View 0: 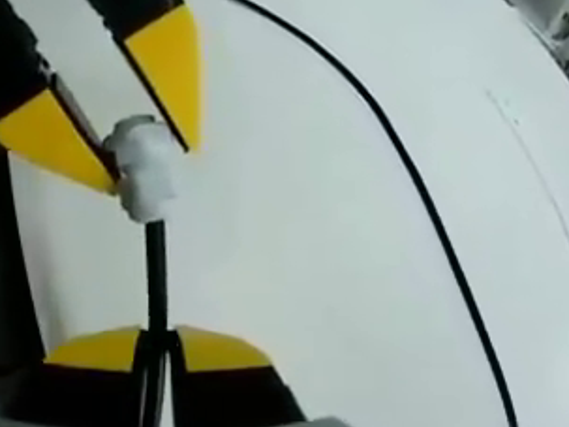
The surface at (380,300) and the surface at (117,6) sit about 24.1cm from each other.
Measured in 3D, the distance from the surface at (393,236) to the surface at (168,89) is 22.9cm.
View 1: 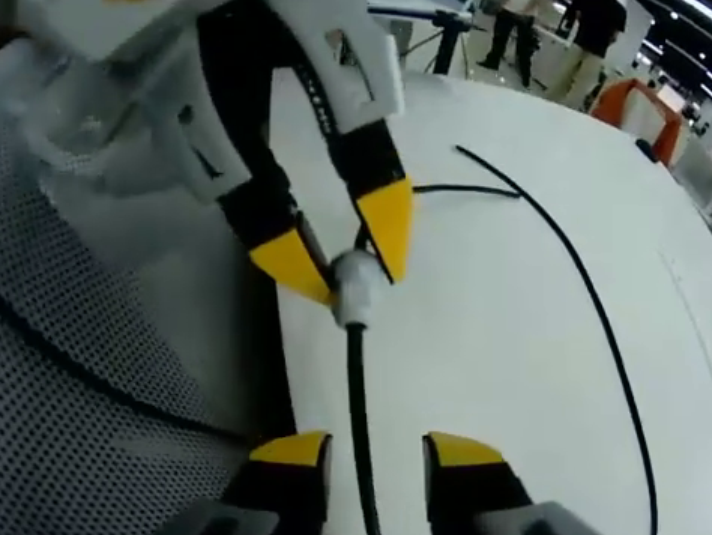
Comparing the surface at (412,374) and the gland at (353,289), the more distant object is the surface at (412,374).
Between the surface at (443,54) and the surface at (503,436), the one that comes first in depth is the surface at (503,436).
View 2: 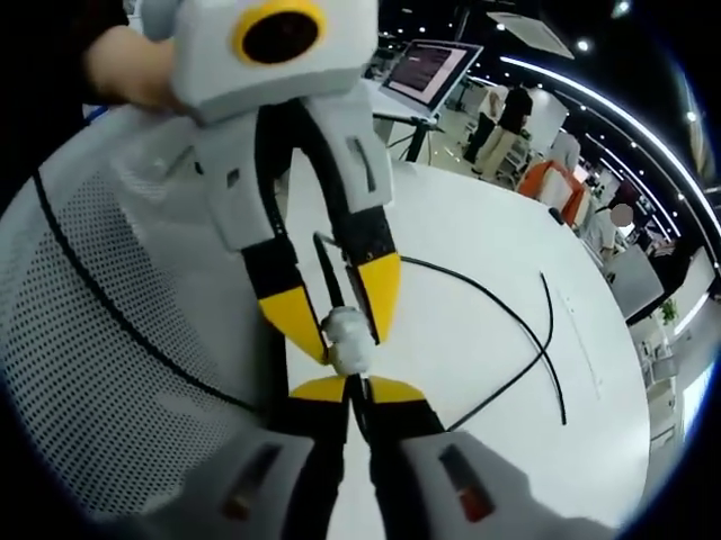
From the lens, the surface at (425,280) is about 33.2cm away.
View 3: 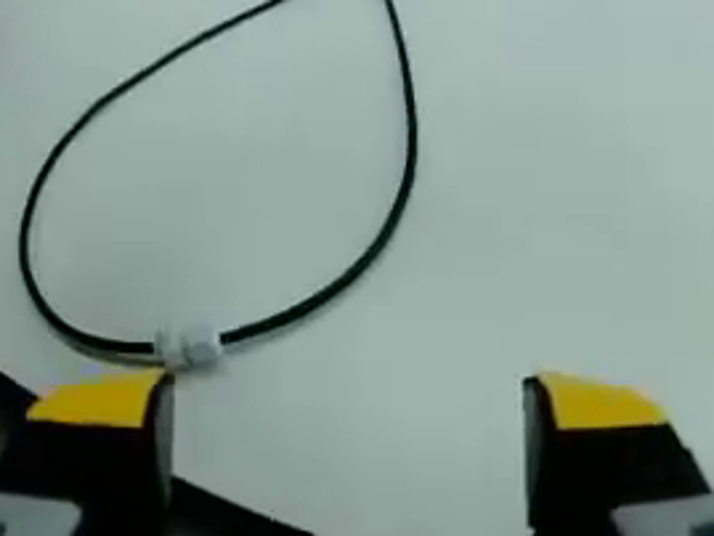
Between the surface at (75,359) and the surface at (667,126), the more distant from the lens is the surface at (667,126).
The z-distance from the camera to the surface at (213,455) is 24.6cm.
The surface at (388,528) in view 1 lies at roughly 14.5cm from the camera.
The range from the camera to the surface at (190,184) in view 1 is 9.7cm.
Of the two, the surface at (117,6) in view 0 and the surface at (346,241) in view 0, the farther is the surface at (346,241) in view 0.
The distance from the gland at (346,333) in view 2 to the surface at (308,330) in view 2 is 1.8cm.
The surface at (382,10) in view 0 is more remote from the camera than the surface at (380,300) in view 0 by 21.0cm.
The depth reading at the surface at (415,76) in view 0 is 42.1cm.
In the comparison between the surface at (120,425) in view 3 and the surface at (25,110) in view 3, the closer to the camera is the surface at (120,425) in view 3.
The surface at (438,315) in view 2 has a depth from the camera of 29.8cm.
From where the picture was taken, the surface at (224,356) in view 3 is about 27.5cm away.
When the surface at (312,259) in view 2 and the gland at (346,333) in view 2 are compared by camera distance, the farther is the surface at (312,259) in view 2.
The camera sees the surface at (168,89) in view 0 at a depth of 10.7cm.
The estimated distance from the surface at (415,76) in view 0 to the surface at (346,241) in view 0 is 24.9cm.
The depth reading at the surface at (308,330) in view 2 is 10.5cm.
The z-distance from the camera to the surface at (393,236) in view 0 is 29.6cm.
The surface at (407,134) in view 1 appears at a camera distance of 37.5cm.
